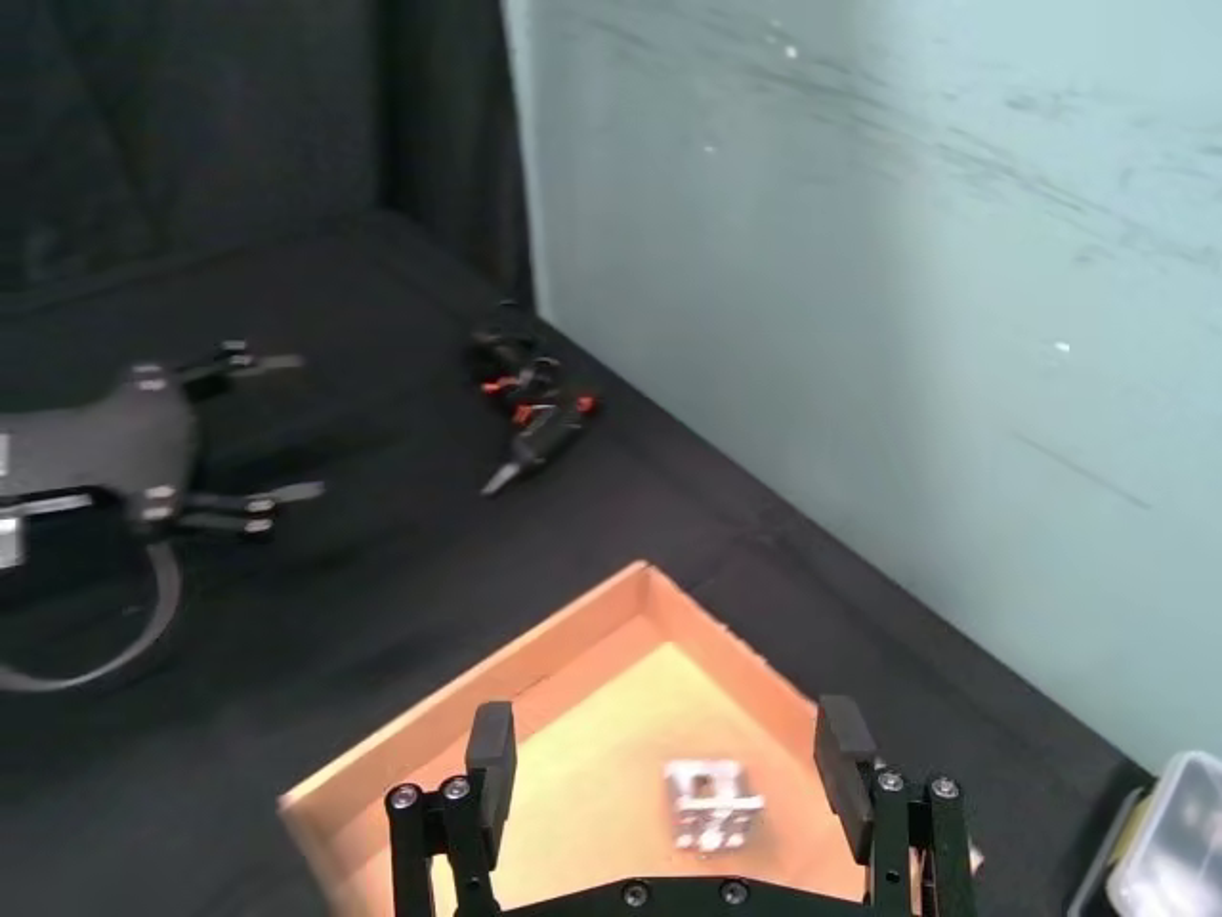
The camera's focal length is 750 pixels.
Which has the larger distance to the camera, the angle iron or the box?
The box.
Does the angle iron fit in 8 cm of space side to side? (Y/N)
Y.
